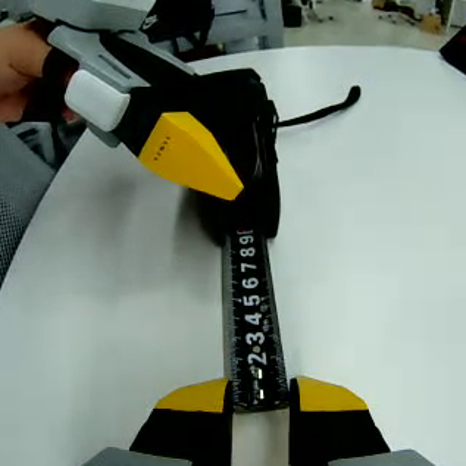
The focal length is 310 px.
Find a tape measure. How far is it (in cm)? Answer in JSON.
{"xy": [256, 375], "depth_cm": 11.1}
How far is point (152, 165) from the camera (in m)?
0.13
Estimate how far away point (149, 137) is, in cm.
12.7
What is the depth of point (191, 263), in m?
0.18
